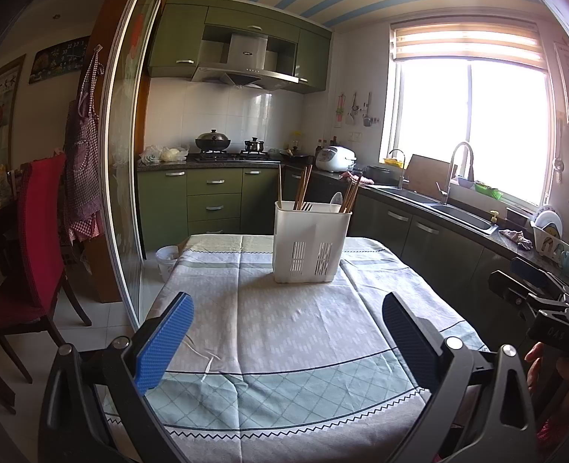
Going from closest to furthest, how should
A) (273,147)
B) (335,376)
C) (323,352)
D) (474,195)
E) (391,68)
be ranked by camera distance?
(335,376) → (323,352) → (474,195) → (391,68) → (273,147)

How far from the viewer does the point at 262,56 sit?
1.69 m

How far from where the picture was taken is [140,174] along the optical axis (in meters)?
1.45

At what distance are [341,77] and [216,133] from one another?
1366 millimetres

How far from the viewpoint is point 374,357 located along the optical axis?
293mm

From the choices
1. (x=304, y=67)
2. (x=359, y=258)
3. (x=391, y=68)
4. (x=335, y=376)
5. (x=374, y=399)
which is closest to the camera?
(x=374, y=399)

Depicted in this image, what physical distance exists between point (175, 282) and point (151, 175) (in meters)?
1.43

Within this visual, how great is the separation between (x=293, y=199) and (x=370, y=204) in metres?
0.82

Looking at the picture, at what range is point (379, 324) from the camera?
1.185ft

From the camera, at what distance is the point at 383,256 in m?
0.62

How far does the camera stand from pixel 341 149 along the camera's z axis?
5.666ft

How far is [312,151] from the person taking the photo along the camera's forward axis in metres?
2.33

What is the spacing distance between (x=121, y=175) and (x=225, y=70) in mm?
1229

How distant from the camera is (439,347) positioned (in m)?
0.06

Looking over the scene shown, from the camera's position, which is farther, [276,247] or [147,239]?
[147,239]

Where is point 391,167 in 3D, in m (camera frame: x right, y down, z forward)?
(0.860, -0.509, 1.650)

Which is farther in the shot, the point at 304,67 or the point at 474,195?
the point at 304,67

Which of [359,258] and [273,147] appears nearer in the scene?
[359,258]

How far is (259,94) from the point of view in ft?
6.96

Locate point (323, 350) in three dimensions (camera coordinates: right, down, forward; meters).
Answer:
(0.058, 0.177, 0.306)

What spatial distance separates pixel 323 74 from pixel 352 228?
1706mm

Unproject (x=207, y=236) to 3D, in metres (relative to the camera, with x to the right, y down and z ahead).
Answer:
(-0.222, 0.014, 0.637)

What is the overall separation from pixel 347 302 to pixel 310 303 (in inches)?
2.94
